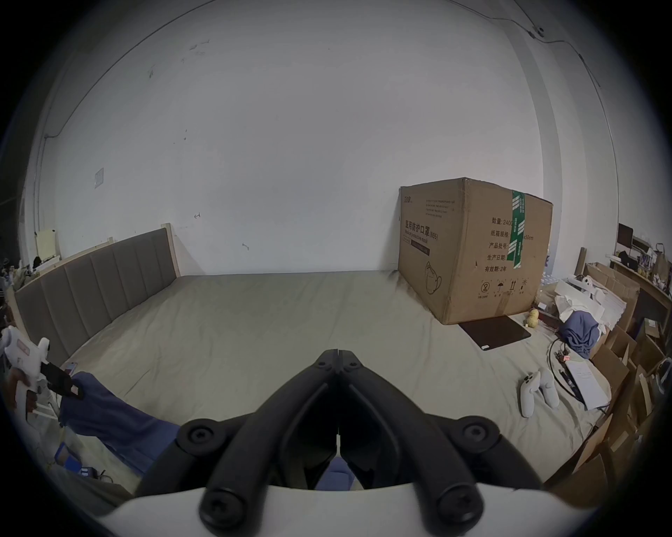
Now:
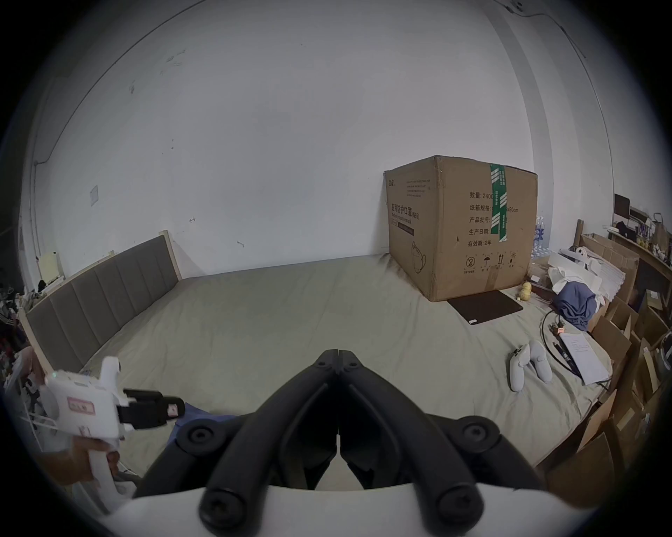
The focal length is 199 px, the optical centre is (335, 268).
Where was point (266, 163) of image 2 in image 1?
[281, 165]
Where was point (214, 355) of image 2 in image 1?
[214, 365]
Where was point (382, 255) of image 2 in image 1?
[391, 271]
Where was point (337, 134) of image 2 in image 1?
[357, 144]
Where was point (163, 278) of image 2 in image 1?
[161, 273]
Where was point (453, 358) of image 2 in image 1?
[468, 384]
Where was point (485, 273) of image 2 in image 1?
[497, 299]
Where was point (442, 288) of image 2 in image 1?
[455, 312]
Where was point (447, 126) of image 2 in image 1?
[465, 147]
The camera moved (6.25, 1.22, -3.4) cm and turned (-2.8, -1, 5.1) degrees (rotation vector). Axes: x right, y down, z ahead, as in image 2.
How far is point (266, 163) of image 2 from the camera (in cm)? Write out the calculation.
Match in image 1: (281, 165)
Lens distortion: too large to triangulate
Depth ≈ 99.3 cm
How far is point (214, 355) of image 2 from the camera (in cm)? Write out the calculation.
Match in image 1: (214, 365)
Lens distortion: too large to triangulate
Depth ≈ 48.8 cm
